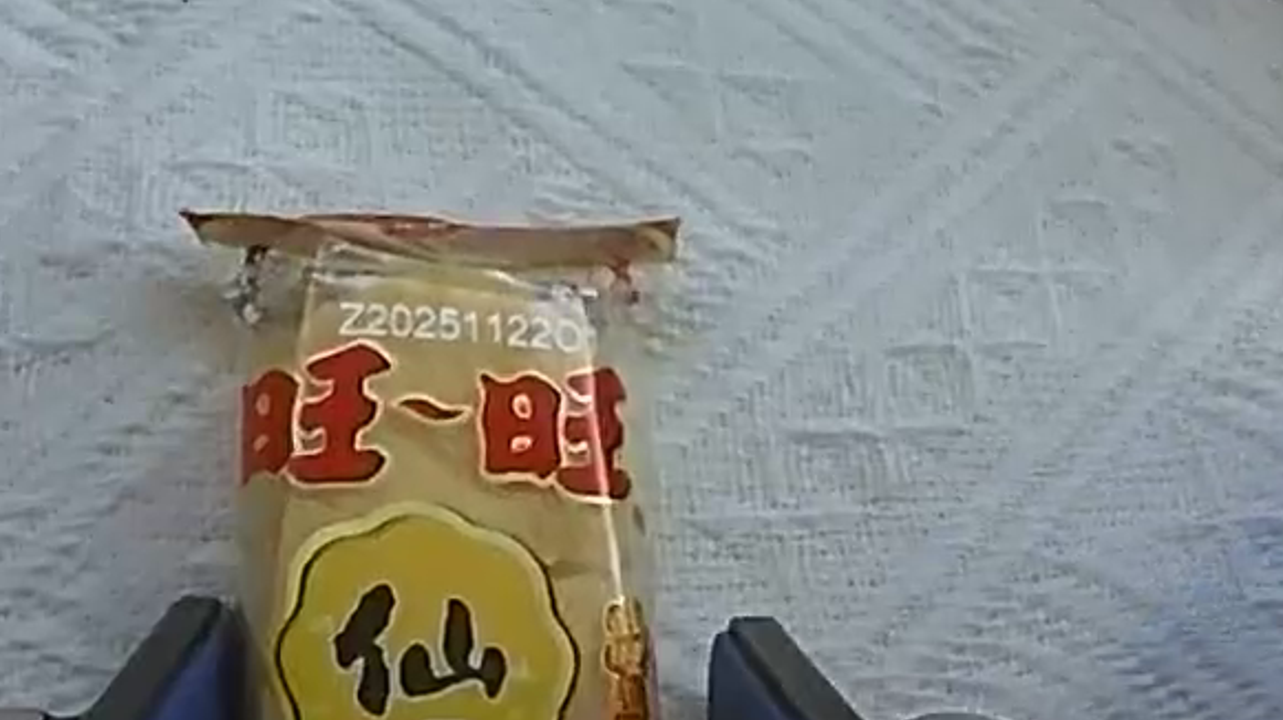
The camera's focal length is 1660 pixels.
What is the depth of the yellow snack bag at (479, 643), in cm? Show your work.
Actual size: about 3.4 cm
Edges: (251, 640), (648, 646)
Apparent size = sqrt((648 - 251)^2 + (646 - 640)^2) = 397 px
Depth = focal length * actual size / apparent size = 1660 * 3.4 / 397 = 14.2 cm
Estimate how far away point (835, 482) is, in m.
0.18
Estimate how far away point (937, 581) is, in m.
0.18
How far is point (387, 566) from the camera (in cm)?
13.8
